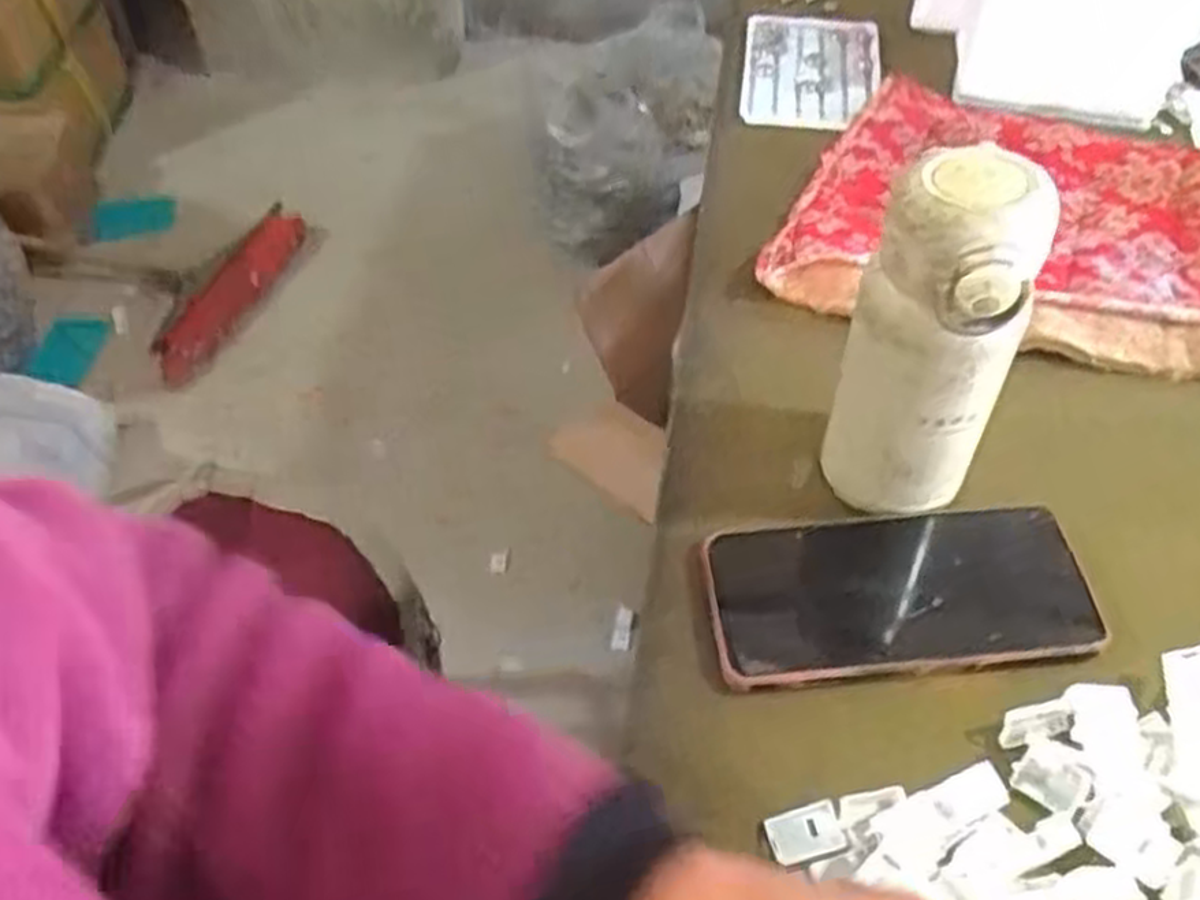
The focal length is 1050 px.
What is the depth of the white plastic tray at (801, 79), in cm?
74.4
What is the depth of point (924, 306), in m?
0.42
